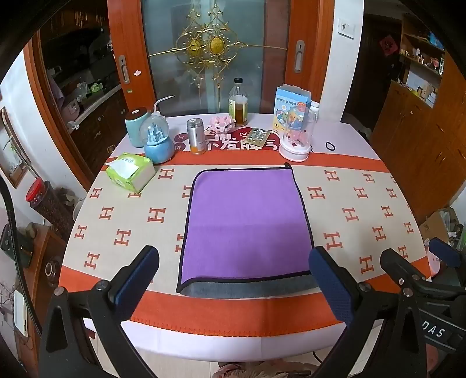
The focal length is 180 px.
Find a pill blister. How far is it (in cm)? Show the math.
Position in the image: (258, 137)
Endpoints: (248, 134), (267, 139)
Apparent size = sqrt((267 - 248)^2 + (139 - 134)^2) = 20 px
Physical size: about 7.2 cm
Depth = focal length * physical size / apparent size = 180 * 7.2 / 20 = 64.8 cm
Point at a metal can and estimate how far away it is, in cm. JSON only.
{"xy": [196, 136], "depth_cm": 51.9}
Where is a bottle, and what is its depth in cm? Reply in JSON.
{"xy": [238, 103], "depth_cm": 60.0}
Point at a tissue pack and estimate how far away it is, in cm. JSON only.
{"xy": [130, 173], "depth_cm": 43.5}
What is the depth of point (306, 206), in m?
0.441
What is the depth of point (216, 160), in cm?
55.1
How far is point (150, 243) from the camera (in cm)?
37.8
